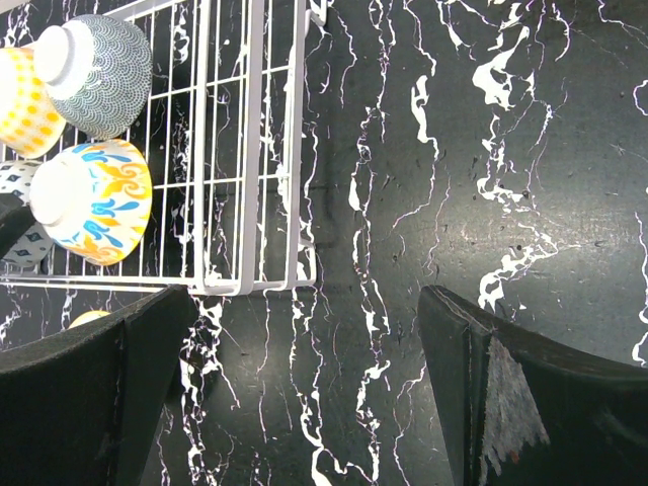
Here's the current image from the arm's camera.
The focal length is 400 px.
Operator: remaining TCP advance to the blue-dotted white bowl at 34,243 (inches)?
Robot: Roughly 7.0 in ahead of the tips.
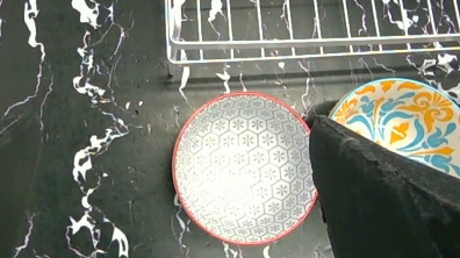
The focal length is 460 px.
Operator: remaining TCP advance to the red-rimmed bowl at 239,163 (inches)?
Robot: Roughly 4.0 in ahead of the tips.
